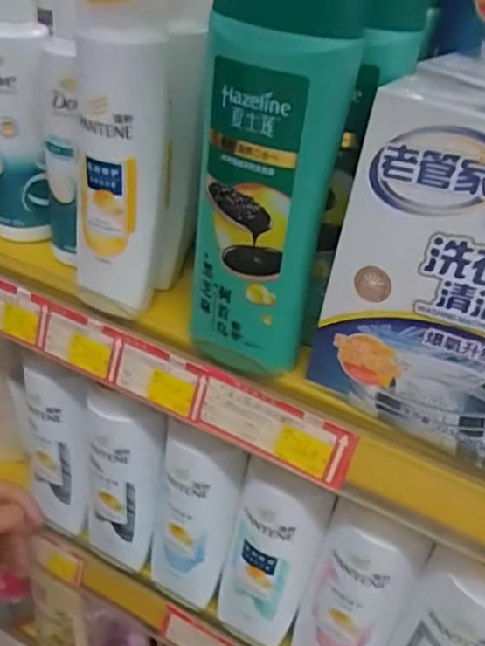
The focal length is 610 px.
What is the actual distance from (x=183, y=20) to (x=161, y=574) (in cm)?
42.0

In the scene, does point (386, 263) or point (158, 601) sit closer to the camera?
point (386, 263)

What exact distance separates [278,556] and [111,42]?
34.2cm

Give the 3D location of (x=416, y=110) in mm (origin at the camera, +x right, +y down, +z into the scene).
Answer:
(72, -88, 257)

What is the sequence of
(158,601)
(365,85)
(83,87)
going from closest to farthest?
(365,85)
(83,87)
(158,601)

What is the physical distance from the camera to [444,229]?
0.892ft

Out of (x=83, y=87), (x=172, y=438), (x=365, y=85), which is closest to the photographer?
(x=365, y=85)

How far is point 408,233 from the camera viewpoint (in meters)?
0.282

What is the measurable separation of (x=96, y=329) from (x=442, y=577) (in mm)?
260

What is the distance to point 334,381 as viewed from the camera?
339 millimetres

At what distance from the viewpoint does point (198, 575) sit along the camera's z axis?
494mm

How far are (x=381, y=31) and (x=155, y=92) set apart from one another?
125 millimetres

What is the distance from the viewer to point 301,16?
24.5 centimetres

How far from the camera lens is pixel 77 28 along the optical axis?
0.296 meters

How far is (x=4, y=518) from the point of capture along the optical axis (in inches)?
21.16

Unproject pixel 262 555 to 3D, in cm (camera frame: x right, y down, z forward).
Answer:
(1.4, 16.6, 43.7)

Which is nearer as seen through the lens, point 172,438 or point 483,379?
point 483,379

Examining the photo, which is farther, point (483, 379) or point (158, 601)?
point (158, 601)

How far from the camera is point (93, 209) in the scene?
345mm

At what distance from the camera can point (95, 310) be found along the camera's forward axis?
39.0cm

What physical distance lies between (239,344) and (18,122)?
0.202 metres

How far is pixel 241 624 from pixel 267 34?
1.421ft

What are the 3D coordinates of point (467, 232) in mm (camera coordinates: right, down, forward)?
(97, -39, 266)
